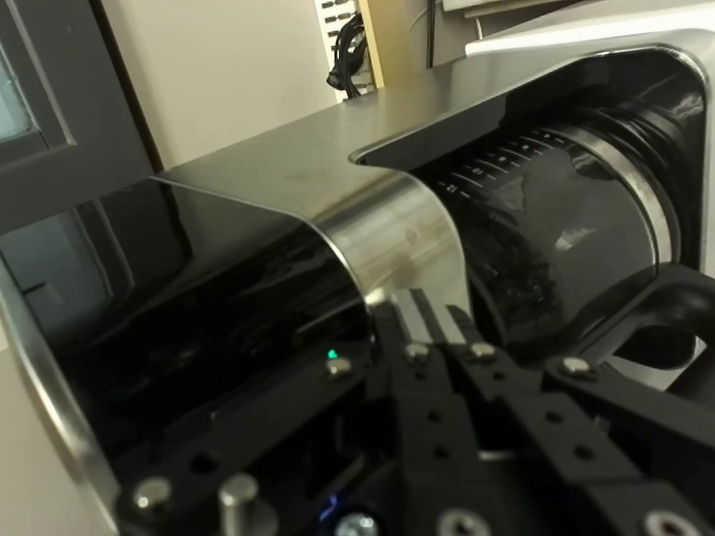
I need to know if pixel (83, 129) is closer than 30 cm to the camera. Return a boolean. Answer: False
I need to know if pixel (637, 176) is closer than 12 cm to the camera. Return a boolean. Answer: False
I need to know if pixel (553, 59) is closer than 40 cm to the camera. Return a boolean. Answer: True
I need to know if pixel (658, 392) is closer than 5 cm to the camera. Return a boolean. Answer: False
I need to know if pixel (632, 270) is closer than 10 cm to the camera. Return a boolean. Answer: False
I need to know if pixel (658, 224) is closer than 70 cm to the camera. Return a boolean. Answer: True
